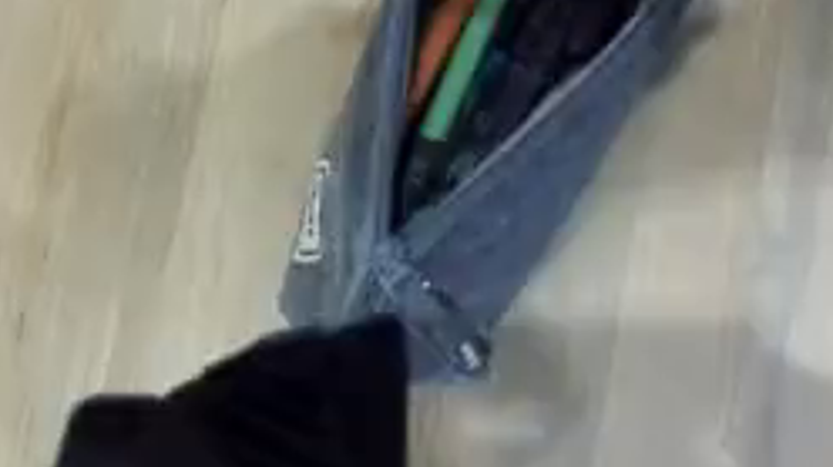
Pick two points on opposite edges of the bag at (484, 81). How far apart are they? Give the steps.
Actual span ≈ 9.0 cm
Opposite edges: (377, 23), (607, 149)
Span in the image = √((607 - 377)² + (149 - 23)²) = 262 px
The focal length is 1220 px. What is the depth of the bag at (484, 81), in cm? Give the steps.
Depth = focal length · actual span / span in the image = 1220 · 9.0 / 262 = 41.9 cm
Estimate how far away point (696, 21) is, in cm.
49.2
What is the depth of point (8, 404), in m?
0.496
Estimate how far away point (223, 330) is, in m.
0.492
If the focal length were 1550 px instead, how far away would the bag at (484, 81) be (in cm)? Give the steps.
Depth = focal length · actual span / span in the image = 1550 · 9.0 / 262 = 53.2 cm
